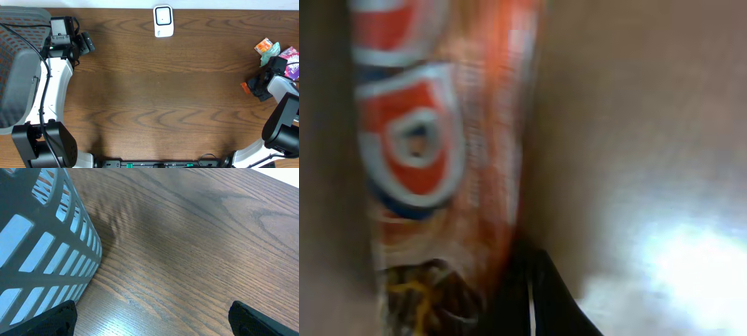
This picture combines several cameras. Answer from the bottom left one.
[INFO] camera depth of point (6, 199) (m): 0.064
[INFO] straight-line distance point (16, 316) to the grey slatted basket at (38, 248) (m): 0.049
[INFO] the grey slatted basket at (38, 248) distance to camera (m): 0.092
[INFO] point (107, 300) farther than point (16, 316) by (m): 0.168
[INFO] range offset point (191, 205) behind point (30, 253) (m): 0.225
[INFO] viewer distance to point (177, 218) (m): 0.305
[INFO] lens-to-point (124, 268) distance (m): 0.283
